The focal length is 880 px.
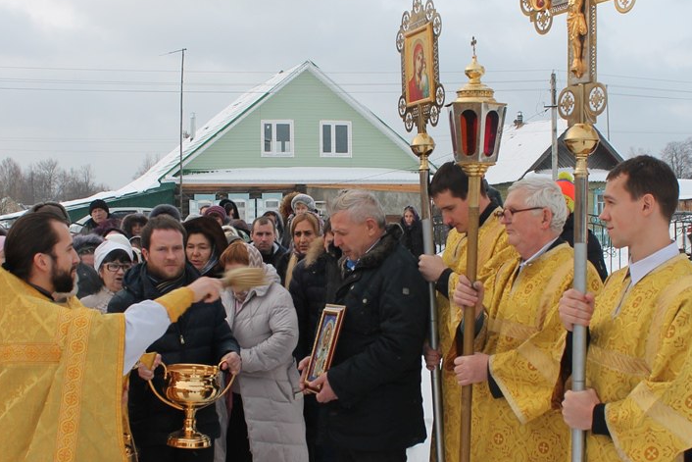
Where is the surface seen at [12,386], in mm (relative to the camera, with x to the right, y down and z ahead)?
(-1180, 551, 3092)

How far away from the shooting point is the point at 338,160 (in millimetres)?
29137

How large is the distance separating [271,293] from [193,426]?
115 centimetres

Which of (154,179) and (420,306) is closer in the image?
(420,306)

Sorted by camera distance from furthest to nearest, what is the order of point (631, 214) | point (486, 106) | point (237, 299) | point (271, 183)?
1. point (271, 183)
2. point (237, 299)
3. point (486, 106)
4. point (631, 214)

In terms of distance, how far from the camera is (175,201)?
90.0ft

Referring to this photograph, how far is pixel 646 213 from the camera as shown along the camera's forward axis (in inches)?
117

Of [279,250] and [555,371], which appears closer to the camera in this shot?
[555,371]

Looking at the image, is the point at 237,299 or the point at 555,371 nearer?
the point at 555,371

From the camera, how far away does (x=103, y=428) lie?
3.14 metres

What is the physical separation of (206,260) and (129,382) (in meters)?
1.12

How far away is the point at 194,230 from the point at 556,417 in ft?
8.39

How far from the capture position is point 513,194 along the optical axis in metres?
3.70

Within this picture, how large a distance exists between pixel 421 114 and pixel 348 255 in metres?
0.77

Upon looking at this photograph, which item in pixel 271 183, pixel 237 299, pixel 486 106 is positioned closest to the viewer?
pixel 486 106

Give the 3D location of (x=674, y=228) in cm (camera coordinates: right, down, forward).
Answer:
(768, -6, 2075)

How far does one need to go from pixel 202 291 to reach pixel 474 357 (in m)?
1.13

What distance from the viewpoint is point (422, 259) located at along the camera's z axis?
4.06m

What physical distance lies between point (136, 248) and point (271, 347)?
180 centimetres

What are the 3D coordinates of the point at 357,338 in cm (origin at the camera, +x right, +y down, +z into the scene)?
(5, 51, 414)

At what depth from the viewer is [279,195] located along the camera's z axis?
2844 centimetres

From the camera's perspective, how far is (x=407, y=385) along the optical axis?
4.07 metres

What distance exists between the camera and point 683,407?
2.72m
